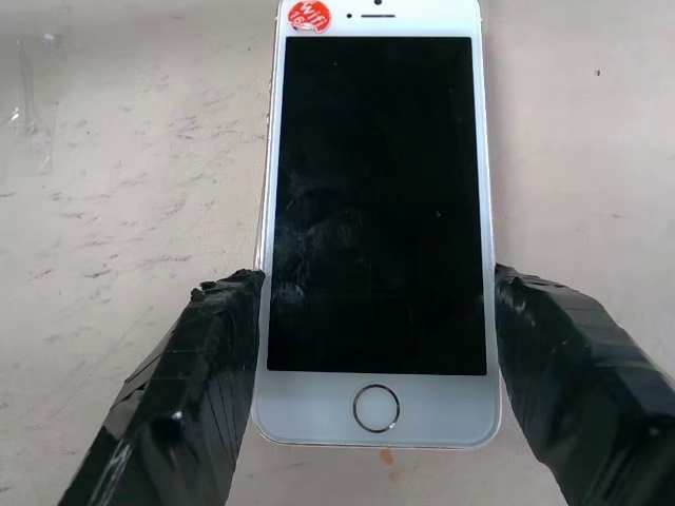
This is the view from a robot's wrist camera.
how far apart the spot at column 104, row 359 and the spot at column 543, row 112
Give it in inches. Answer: 5.5 inches
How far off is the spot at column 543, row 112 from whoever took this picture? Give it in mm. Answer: 116 millimeters
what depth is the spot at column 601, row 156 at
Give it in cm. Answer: 11.3 centimeters
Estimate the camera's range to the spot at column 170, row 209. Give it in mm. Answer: 120 millimeters
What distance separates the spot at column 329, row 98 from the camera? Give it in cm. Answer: 11.2 centimeters
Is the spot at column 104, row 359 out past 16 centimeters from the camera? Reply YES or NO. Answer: NO
